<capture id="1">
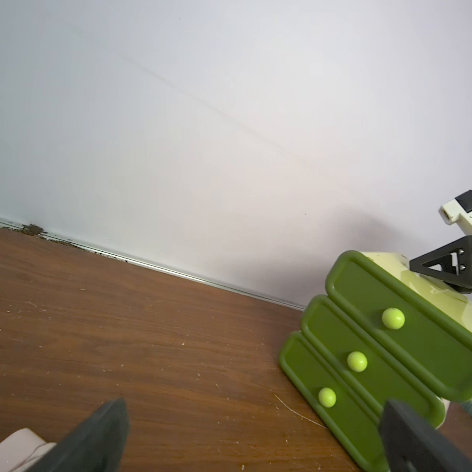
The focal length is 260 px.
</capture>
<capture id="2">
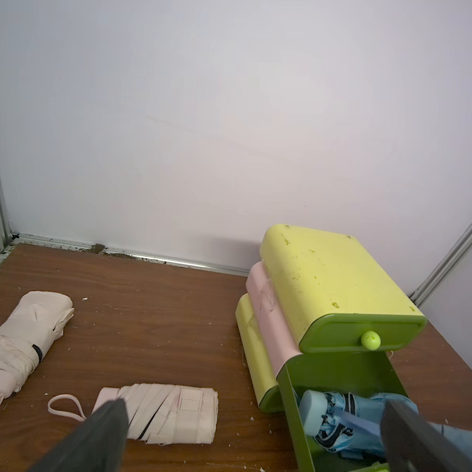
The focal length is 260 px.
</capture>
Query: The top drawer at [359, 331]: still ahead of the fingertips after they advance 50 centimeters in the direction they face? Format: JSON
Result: {"answer": false}
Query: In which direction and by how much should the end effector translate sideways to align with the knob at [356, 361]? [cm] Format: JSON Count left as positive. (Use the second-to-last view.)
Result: {"left_cm": -14}
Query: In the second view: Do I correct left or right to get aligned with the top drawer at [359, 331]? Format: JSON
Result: {"answer": "right"}
